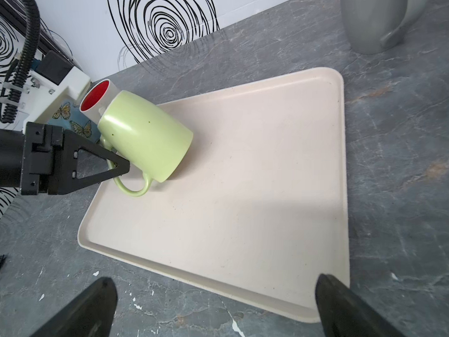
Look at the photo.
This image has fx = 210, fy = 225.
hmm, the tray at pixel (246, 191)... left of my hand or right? right
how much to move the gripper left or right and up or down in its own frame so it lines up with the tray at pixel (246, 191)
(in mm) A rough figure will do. right: 35, down: 48
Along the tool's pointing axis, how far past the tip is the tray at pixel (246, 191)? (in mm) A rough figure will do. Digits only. 149
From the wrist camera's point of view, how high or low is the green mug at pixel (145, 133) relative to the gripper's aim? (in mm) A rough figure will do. up: 8
